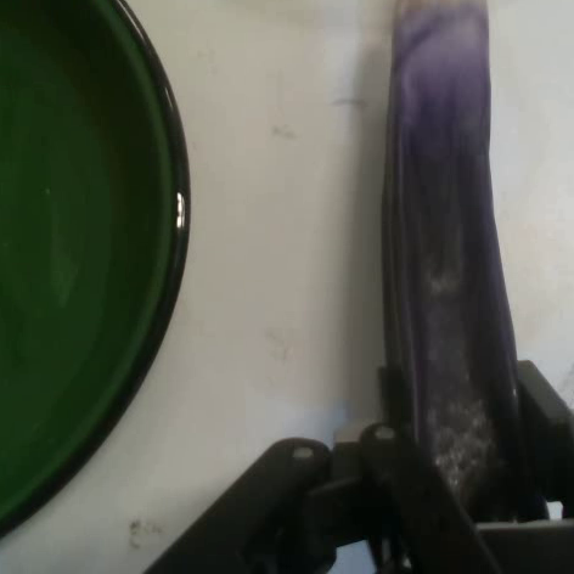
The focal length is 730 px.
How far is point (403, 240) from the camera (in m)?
0.19
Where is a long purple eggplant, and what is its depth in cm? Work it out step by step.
Pixel: (449, 325)
Edges: (384, 259), (498, 249)
Apparent size = √((498 − 384)² + (259 − 249)²) = 114 px
True size ≈ 2.9 cm
Distance = focal length × true size ÷ apparent size = 730 × 2.9 ÷ 114 = 18.6 cm
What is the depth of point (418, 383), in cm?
17.4
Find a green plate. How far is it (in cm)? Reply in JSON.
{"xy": [62, 167], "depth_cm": 24.1}
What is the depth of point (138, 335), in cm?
20.4
